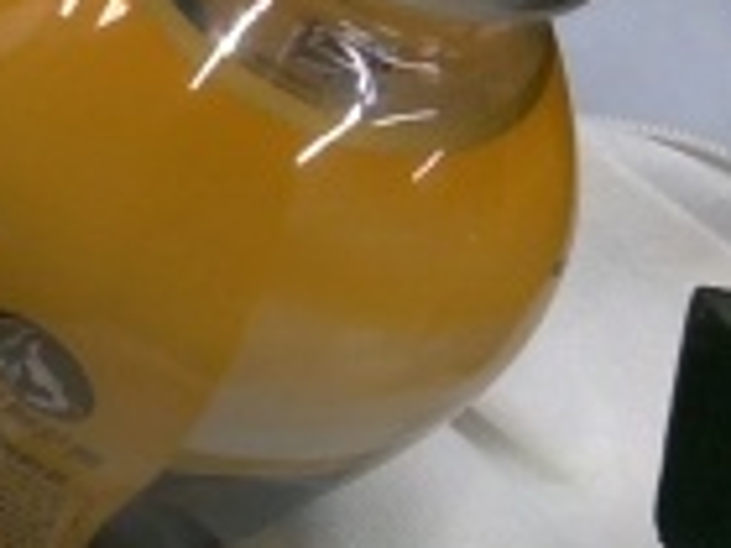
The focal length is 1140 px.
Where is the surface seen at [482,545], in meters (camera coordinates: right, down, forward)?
(0.016, 0.039, 0.170)

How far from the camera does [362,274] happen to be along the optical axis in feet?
0.26

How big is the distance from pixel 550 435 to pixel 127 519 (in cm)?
11.9

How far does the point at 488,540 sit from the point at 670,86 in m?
0.22

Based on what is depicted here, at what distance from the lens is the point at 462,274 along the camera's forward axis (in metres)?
0.09

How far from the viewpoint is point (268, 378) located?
82mm

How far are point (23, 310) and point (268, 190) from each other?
21 millimetres

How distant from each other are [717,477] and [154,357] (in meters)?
0.04

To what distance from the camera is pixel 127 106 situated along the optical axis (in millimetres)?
76

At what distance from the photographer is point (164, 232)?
0.253 ft

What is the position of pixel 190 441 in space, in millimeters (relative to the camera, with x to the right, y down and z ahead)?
(-13, 13, 85)

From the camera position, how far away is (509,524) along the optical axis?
0.577 feet

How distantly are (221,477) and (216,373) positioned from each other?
0.01m

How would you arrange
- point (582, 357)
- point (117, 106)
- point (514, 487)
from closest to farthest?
point (117, 106) < point (514, 487) < point (582, 357)

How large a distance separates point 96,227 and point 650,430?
156 millimetres

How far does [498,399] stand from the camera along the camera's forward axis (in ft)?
0.67

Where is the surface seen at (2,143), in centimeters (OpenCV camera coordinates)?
(-2.6, -1.0, 7.9)

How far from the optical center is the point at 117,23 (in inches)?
3.02

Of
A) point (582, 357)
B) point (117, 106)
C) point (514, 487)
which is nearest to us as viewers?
point (117, 106)

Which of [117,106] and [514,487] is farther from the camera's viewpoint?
[514,487]

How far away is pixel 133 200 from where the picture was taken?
0.08 m

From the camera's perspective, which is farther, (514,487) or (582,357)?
(582,357)

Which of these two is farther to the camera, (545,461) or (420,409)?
(545,461)
